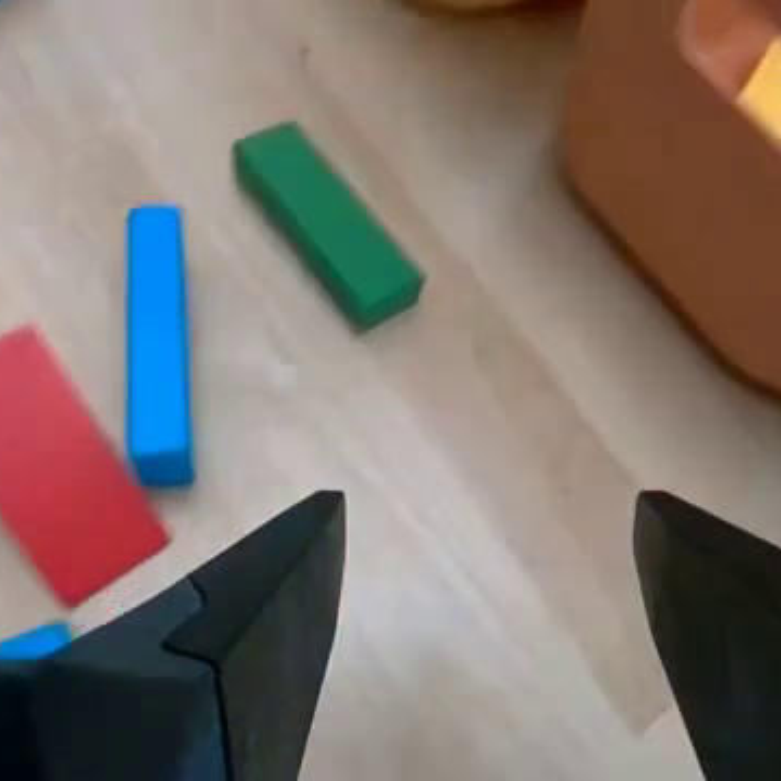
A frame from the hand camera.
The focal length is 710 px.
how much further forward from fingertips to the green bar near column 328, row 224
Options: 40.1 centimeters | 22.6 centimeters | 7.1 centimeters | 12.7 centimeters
12.7 centimeters
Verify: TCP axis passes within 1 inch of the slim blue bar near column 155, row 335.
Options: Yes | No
No
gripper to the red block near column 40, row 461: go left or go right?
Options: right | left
left
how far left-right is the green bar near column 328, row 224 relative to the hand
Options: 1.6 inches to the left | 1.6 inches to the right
1.6 inches to the left
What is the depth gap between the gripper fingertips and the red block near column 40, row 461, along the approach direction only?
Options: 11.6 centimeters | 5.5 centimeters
5.5 centimeters
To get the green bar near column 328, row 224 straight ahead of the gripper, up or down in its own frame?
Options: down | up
up
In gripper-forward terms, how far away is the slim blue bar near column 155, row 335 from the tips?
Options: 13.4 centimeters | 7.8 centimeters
7.8 centimeters
